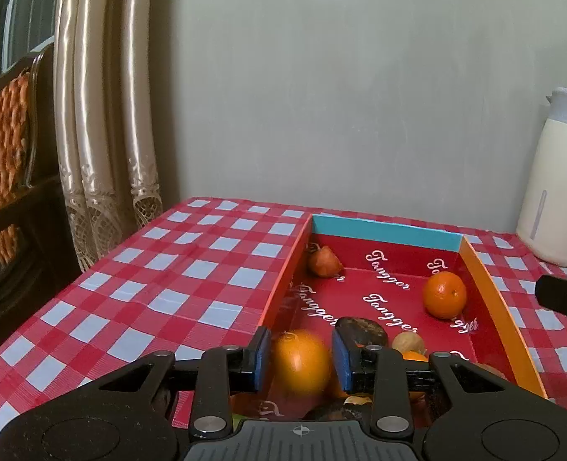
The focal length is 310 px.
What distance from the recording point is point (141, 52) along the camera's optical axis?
18.14 inches

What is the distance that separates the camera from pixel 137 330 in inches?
9.41

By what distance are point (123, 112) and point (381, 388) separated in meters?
0.595

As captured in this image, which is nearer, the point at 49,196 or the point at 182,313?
the point at 182,313

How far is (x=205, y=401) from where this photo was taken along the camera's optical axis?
6.8 centimetres

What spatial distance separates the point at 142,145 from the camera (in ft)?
1.724

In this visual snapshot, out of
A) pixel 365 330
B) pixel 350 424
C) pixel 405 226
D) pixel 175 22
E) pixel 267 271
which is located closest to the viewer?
pixel 350 424

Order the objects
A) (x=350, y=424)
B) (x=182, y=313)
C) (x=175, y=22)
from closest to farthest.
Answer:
(x=350, y=424) → (x=182, y=313) → (x=175, y=22)

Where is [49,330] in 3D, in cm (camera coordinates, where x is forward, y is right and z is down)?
(22.5, -22.7, 8.8)

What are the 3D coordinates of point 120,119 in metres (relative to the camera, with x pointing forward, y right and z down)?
(0.507, -0.308, -0.214)

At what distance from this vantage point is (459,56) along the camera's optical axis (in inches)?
15.35

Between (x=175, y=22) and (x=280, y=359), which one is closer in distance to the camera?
(x=280, y=359)

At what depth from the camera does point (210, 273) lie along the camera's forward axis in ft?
1.058

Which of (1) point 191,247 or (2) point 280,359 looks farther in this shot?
(1) point 191,247

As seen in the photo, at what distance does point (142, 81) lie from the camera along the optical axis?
1.590 feet

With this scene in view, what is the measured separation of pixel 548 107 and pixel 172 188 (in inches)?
29.40

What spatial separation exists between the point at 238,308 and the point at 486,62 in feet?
1.706

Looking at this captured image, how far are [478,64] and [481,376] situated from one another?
517 mm

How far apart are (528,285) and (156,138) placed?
68.8 centimetres

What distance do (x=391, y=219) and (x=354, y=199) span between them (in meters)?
0.090

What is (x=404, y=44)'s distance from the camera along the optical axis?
0.412 metres

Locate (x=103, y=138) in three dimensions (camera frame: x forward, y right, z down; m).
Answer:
(0.476, -0.322, -0.171)

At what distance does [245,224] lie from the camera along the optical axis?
0.442m
